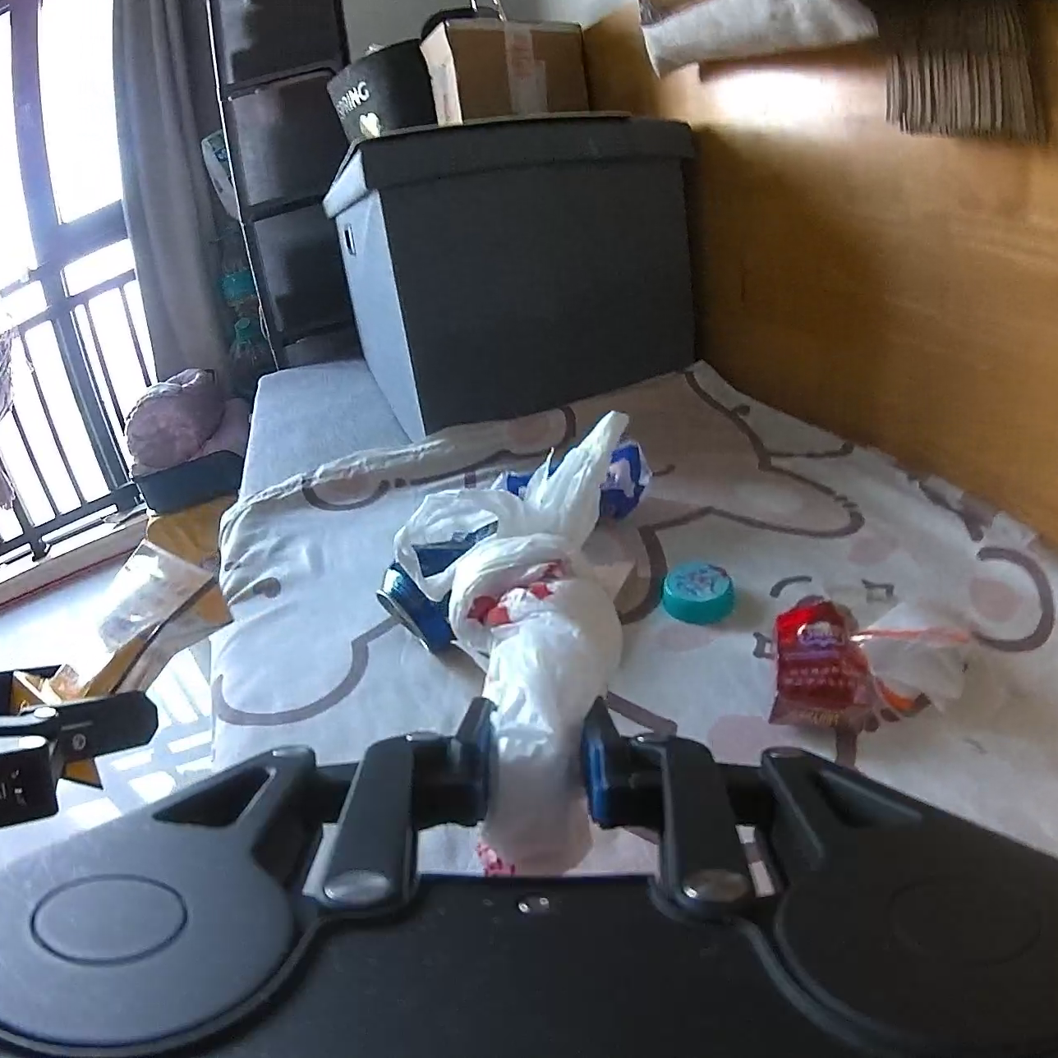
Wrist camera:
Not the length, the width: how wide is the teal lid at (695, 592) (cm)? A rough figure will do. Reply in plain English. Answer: That'd be about 5 centimeters.
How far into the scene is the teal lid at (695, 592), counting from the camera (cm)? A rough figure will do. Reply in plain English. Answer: Looks like 40 centimeters.
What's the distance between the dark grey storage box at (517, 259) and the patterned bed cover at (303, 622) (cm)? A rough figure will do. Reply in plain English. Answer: Estimated: 42 centimeters.
